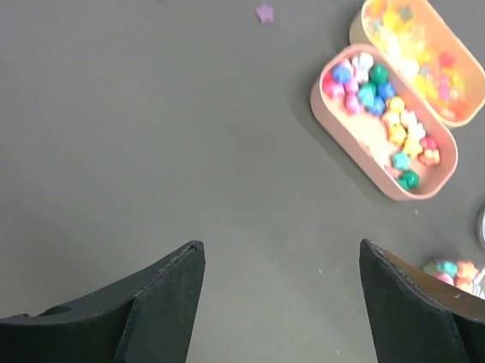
What's the sideways correction so the jaws line up with the purple star sweet in centimeters?
Answer: left by 2.0 cm
Operator check: the tan tray @ (358,143) left or right of TCP?
[A] right
[B] left
Answer: A
How far forward is the purple star sweet, measured from the fingertips along where the gripper points?
[A] 35.4 cm
[B] 75.2 cm
Answer: A
